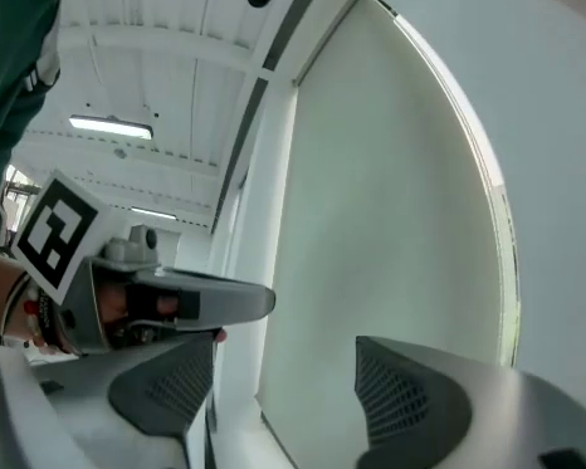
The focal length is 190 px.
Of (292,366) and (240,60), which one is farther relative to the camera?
(240,60)

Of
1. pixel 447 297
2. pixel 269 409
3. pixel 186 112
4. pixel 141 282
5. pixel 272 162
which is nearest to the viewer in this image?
pixel 141 282

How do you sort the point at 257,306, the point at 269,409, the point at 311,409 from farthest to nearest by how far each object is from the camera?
the point at 269,409 > the point at 311,409 > the point at 257,306

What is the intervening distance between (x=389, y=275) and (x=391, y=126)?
317 millimetres

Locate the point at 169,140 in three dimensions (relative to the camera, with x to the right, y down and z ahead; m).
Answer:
(-1.510, -1.166, 1.943)

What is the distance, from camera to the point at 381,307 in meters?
0.312

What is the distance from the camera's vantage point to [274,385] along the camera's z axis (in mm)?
558

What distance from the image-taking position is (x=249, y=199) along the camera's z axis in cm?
82.5

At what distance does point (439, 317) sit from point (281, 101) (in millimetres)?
1273

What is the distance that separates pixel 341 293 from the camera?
41.6 cm

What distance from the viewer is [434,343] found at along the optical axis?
0.209 meters

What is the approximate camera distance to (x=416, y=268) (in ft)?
0.875

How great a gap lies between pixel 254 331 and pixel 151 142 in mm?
2584

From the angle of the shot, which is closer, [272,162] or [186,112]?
[272,162]

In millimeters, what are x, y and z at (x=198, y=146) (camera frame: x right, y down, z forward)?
(-1157, -1086, 2065)

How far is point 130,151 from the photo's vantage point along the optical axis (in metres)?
2.014

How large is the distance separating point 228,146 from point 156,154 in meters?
1.159

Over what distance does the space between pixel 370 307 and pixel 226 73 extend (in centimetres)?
188.9

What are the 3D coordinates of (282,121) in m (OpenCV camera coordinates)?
(-0.058, -0.646, 0.994)

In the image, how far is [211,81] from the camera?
1.320 m

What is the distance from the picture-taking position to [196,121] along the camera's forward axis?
1726 millimetres

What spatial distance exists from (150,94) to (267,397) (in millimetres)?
2519

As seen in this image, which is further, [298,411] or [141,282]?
[298,411]
